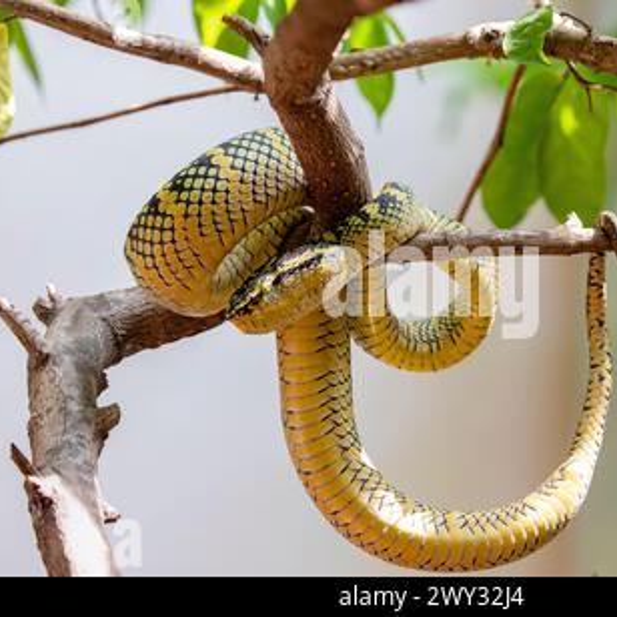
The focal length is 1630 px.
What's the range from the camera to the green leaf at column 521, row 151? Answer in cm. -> 89.1
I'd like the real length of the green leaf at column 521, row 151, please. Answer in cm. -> 9.0
